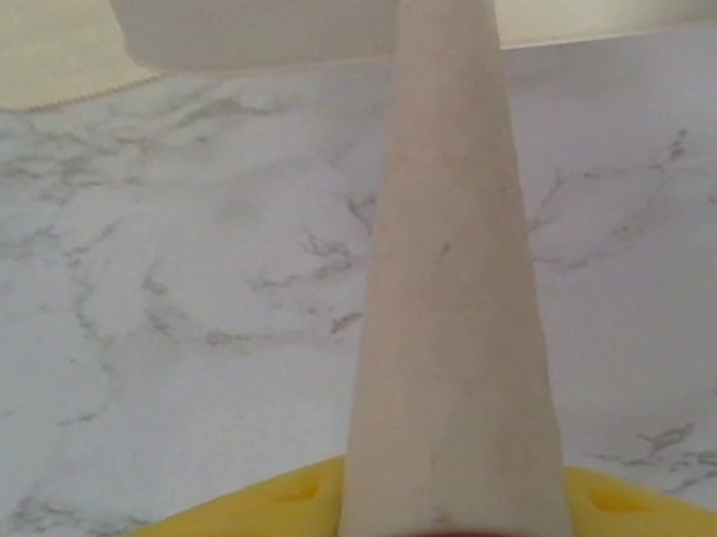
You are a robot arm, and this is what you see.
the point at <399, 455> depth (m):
0.08
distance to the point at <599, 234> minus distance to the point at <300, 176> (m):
-0.08
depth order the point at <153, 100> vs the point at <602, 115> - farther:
point at <153, 100>
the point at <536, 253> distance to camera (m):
0.29
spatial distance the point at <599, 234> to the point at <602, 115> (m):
0.06
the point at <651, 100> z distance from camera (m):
0.30
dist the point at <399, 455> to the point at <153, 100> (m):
0.39
